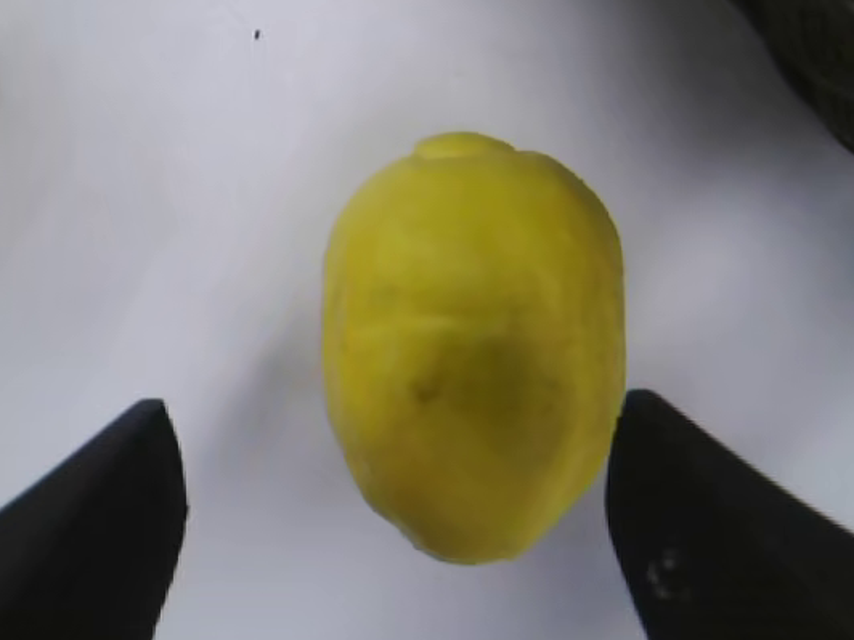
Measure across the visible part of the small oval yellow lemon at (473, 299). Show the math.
Actual size ≈ 8.9 cm
Edge pixels: (473, 132), (473, 563)
Size in pixels = 563 − 132 = 431 px
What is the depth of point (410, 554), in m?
0.203
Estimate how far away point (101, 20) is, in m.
0.171
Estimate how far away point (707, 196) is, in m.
0.176
